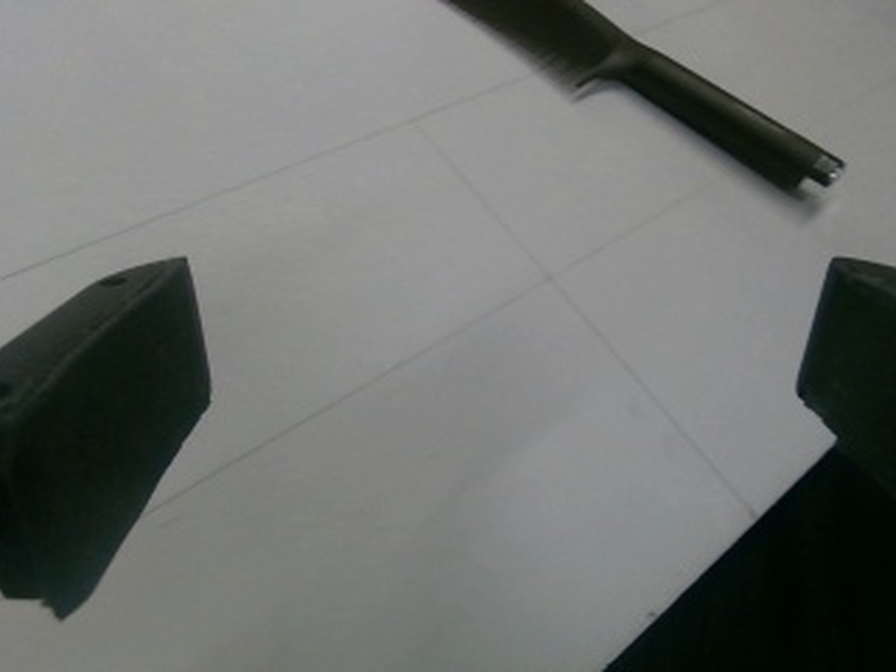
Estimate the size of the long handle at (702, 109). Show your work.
Physical size ~ 10.8 cm
Edges: (618, 59), (830, 184)
Size in pixels = sqrt((830 - 618)**2 + (184 - 59)**2) = 246 px
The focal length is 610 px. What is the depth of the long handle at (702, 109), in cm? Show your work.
Distance from the camera = focal length * physical size / size in pixels = 610 * 10.8 / 246 = 26.8 cm
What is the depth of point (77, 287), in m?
0.194
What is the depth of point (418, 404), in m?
0.194
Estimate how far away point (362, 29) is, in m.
0.277
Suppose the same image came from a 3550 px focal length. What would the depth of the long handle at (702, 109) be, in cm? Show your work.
Distance from the camera = focal length * physical size / size in pixels = 3550 * 10.8 / 246 = 155.9 cm
